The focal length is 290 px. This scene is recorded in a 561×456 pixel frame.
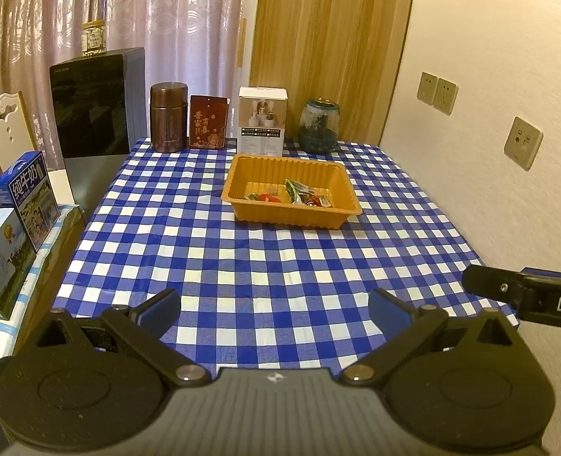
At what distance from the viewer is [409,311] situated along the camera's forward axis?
97mm

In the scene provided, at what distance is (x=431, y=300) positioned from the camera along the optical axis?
0.464 metres

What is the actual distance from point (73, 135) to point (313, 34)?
927 millimetres

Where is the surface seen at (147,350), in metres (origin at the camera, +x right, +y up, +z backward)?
(-0.036, -0.033, -0.067)

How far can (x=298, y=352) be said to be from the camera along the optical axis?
37.0cm

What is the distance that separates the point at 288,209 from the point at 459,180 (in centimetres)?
47.4

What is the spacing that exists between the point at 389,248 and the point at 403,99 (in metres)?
0.585

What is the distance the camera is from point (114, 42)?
1.214m

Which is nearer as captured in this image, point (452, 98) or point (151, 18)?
point (452, 98)

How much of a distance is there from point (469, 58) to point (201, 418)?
84.3 centimetres

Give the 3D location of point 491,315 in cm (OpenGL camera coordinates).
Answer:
(7.3, -3.1, -7.6)

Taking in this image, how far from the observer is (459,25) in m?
0.521

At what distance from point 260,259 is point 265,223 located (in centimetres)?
10.4

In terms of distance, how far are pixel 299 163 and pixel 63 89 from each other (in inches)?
34.71

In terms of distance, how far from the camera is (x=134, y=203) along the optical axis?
572 mm

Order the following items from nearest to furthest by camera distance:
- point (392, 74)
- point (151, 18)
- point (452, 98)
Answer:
point (452, 98), point (392, 74), point (151, 18)

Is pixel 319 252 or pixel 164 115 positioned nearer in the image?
pixel 319 252

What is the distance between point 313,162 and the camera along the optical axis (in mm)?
689

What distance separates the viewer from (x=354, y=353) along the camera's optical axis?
1.225ft

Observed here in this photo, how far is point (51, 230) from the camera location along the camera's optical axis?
2.681 feet

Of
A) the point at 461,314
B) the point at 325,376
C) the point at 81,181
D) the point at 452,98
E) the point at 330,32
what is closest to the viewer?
the point at 325,376

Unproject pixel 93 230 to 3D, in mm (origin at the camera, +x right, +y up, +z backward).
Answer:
(-371, -8, -485)

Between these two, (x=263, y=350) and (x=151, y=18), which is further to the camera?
(x=151, y=18)
